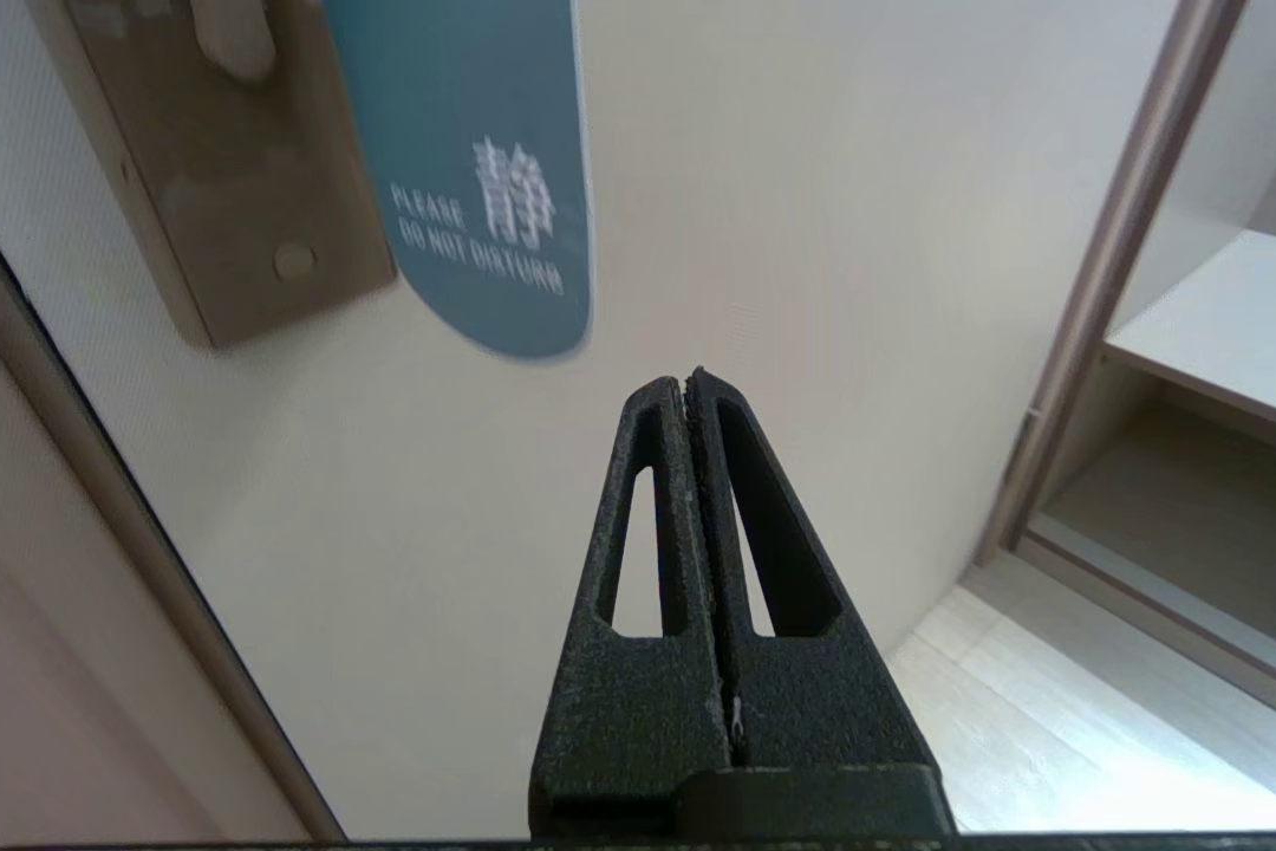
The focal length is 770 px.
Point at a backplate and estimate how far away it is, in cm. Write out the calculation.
Pixel: (221, 177)
Edges: (111, 184), (346, 96)
Span in the image = √((346 - 111)² + (184 - 96)²) = 251 px
Actual span ≈ 7.1 cm
Distance from the camera = focal length × actual span / span in the image = 770 × 7.1 / 251 = 21.8 cm
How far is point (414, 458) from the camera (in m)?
0.39
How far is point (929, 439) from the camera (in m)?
0.81
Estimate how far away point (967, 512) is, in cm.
103.4
